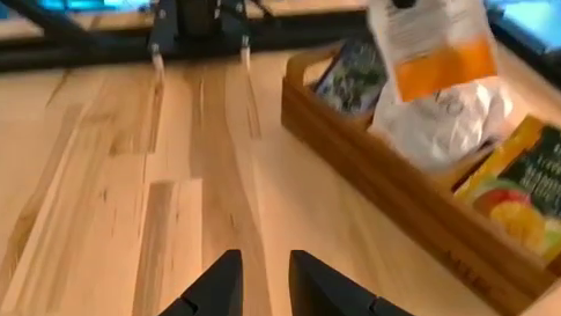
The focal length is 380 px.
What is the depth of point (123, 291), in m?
0.25
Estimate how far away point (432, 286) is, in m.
0.24
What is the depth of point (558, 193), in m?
0.22
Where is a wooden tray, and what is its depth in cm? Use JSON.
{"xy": [502, 272], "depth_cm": 20.9}
